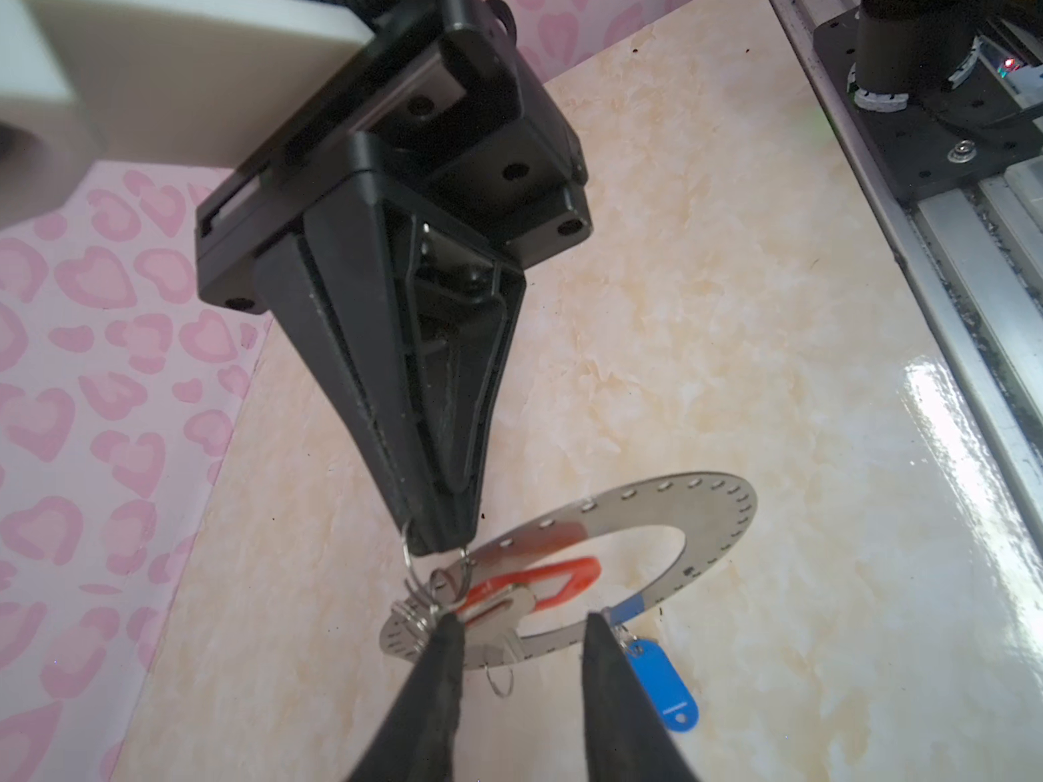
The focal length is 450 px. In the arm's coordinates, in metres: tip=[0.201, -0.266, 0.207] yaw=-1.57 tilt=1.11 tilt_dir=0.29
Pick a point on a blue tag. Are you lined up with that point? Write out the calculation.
Blue tag: at (670, 694)
Where the gripper would land if lowered straight down: (695, 665)
Gap right in the picture ≈ -0.012 m
Gap up in the picture ≈ -0.012 m
Picture right, in the arm's axes = (cos(yaw), sin(yaw)) = (cos(-1.57), sin(-1.57)) = (0.001, -1.000)
Picture up, in the arm's axes = (-sin(yaw), cos(yaw)) = (1.000, 0.001)
Move = gap right × picture right + gap up × picture up = -0.012 × (0.001, -1.000) + (-0.012) × (1.000, 0.001) = (-0.012, 0.012) m
New position = tip + move = (0.201, -0.266) + (-0.012, 0.012) = (0.189, -0.254) m
Length of the move = √((-0.012)² + 0.012²) = 0.017 m
Lined up (within 0.02 m)? 0.017 < 0.02, so yes
